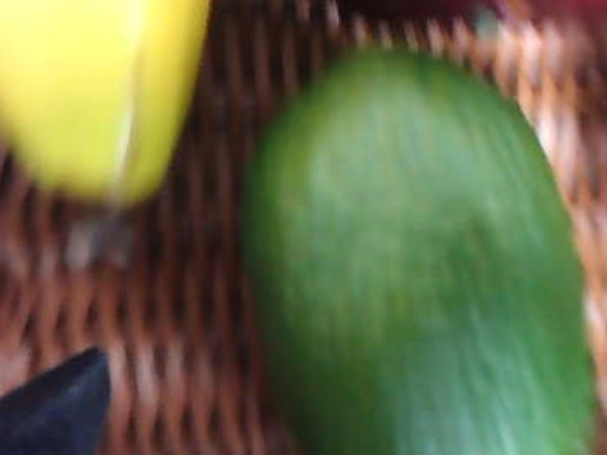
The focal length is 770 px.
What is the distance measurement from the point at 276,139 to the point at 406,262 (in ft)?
0.091

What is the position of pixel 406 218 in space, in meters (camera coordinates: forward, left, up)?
(0.108, -0.014, 0.001)

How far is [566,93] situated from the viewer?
156mm

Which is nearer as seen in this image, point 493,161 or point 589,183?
point 493,161

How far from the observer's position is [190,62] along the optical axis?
119mm

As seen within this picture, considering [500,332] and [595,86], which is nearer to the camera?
[500,332]

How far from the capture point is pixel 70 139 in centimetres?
11.5

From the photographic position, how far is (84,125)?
114mm

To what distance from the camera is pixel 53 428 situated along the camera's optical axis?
0.367 feet

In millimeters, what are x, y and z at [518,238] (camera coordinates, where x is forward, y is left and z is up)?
(111, -31, -2)

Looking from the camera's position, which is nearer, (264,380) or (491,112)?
(491,112)

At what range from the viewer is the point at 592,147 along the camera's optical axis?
6.19 inches

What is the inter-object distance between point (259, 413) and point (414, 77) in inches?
3.18

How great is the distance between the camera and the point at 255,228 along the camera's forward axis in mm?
118

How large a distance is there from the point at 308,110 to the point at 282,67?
4.0cm

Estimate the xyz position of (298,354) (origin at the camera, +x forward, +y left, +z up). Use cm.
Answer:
(11.6, 0.1, -1.9)

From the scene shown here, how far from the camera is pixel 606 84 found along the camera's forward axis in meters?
0.155

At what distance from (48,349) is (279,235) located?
6.5 cm

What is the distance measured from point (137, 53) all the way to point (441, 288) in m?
0.054

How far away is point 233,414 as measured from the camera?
163 mm
